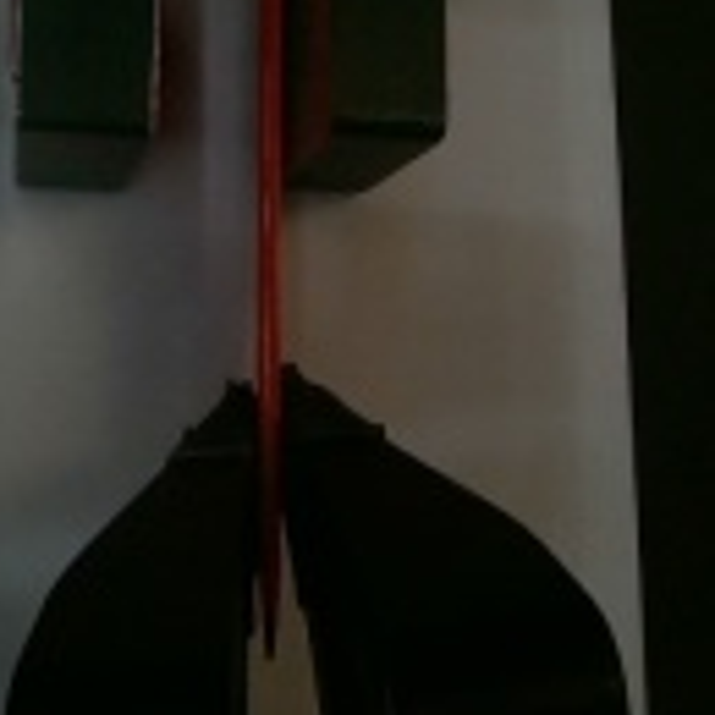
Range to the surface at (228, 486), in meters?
Along the camera's viewing axis, the surface at (228, 486) is 0.103 meters out.
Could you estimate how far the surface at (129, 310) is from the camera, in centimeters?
Seen from the camera, the surface at (129, 310) lies at a depth of 13.3 centimeters.
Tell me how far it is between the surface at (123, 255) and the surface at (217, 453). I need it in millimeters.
The surface at (123, 255) and the surface at (217, 453) are 36 millimeters apart.
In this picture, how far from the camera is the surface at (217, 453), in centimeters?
The estimated depth of the surface at (217, 453) from the camera is 11.1 centimeters.
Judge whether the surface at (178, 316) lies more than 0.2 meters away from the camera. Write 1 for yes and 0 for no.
0
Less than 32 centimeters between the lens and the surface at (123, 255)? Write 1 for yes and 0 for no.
1
